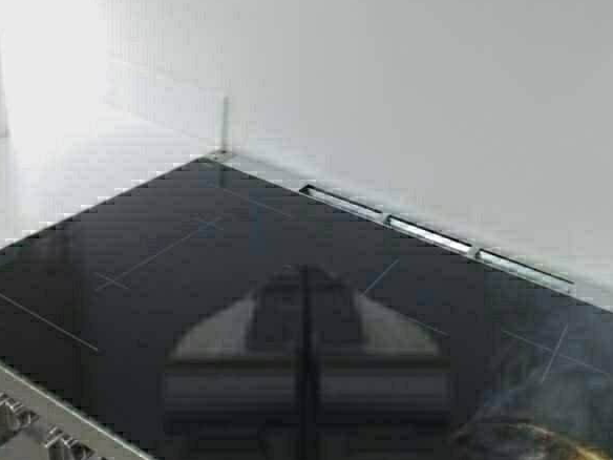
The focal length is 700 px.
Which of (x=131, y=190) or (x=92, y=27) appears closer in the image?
(x=131, y=190)

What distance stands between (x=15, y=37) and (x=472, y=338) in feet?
3.397

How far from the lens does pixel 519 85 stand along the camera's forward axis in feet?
2.968

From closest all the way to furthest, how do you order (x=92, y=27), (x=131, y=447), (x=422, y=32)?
1. (x=131, y=447)
2. (x=422, y=32)
3. (x=92, y=27)

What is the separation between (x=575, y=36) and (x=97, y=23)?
2.597ft

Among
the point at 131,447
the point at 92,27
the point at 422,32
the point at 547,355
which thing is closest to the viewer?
the point at 131,447

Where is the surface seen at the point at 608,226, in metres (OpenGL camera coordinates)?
(0.397, 0.005, -0.913)

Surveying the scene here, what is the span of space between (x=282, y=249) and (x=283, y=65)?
0.309 metres

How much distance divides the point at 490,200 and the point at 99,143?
0.630 meters

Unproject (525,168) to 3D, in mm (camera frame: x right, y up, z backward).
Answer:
(295, 83, -940)

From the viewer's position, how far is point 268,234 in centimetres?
95.9

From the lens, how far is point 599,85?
857mm

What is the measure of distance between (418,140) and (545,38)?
22.0 centimetres

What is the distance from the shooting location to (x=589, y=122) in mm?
878

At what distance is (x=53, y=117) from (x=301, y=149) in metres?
0.452

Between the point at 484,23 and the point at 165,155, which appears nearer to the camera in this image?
the point at 484,23

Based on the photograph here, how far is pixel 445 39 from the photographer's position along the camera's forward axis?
93.0cm

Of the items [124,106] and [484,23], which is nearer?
[484,23]

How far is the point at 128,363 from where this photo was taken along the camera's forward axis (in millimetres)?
705

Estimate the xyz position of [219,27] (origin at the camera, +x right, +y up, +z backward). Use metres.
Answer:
(-0.135, 0.315, -1.103)

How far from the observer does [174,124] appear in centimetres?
121.9

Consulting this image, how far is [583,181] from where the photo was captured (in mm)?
908

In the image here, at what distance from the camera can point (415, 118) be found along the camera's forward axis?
0.994m
